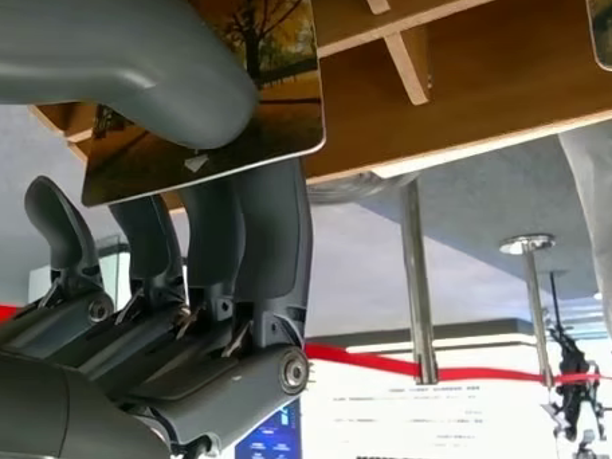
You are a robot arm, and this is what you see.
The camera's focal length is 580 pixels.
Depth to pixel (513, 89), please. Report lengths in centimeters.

13.7

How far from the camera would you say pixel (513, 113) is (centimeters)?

13.6

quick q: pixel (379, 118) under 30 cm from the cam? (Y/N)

Y

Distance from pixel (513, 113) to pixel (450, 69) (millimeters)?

19

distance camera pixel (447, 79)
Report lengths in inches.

5.7

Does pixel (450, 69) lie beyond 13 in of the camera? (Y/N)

N

